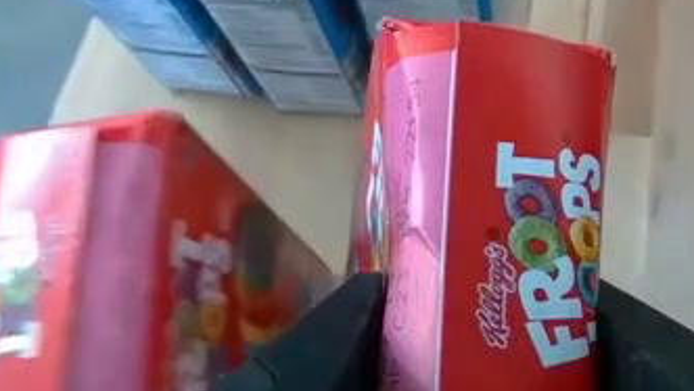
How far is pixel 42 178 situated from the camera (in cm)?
13.6

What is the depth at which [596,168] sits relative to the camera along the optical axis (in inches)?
3.65

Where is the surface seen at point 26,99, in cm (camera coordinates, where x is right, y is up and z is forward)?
(-73.2, 22.2, 163.8)

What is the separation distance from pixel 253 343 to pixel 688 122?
322 millimetres

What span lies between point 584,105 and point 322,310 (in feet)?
0.154

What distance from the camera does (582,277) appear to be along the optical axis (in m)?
0.088

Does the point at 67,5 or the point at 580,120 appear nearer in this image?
the point at 580,120

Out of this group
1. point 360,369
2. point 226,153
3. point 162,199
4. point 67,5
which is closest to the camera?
point 360,369

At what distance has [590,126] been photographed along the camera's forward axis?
0.094 metres

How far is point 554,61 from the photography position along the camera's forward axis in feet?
0.312

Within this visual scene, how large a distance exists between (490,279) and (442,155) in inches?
0.69

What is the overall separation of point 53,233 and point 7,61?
1.769 m

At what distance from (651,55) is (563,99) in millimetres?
359

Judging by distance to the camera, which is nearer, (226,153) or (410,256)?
(410,256)

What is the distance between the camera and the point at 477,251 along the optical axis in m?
0.086

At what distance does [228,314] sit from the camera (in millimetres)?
160

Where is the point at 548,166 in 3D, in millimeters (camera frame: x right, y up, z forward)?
(28, 4, 90)

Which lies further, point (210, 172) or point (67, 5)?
point (67, 5)

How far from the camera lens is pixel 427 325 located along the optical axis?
8.5 cm

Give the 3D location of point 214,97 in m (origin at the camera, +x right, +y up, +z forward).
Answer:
(-0.054, 0.041, 0.288)

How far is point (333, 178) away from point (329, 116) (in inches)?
1.07

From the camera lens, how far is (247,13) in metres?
0.214

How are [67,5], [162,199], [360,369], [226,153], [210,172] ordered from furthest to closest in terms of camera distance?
[67,5] > [226,153] > [210,172] > [162,199] > [360,369]
